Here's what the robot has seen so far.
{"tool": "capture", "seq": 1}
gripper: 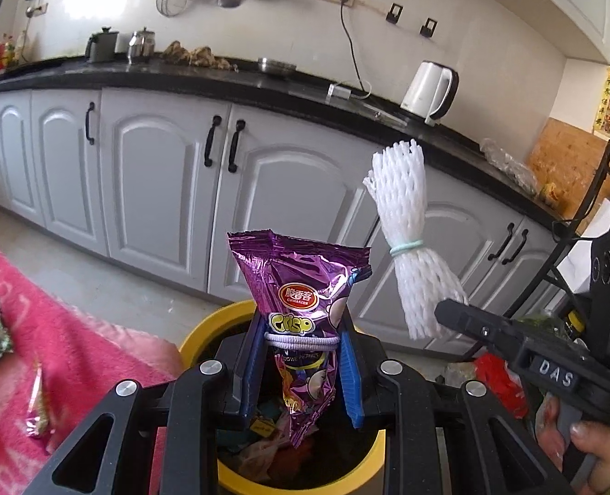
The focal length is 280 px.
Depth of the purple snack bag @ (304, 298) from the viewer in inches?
About 4.1 in
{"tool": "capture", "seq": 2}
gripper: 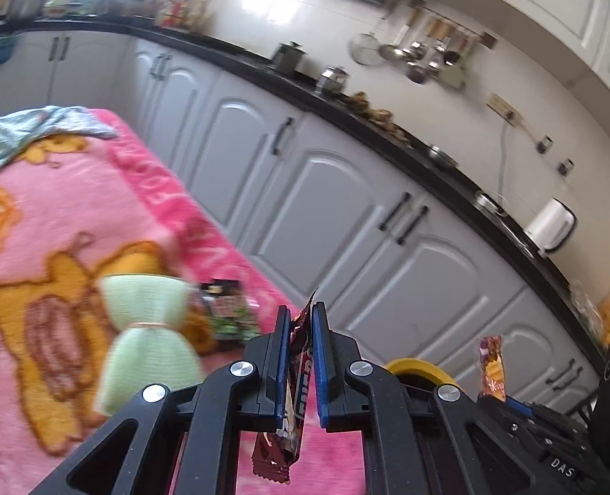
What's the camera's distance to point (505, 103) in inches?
About 33.8 in
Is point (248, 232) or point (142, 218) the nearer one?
Point (142, 218)
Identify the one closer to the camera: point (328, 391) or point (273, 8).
Point (328, 391)
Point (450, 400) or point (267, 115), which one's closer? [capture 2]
Point (450, 400)
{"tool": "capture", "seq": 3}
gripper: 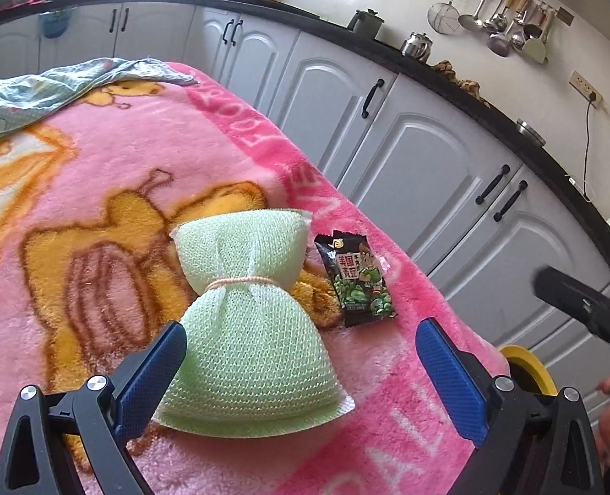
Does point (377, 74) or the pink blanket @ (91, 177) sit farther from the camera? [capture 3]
Point (377, 74)
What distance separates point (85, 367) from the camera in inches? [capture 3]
About 4.0 in
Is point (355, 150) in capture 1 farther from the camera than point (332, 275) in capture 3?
Yep
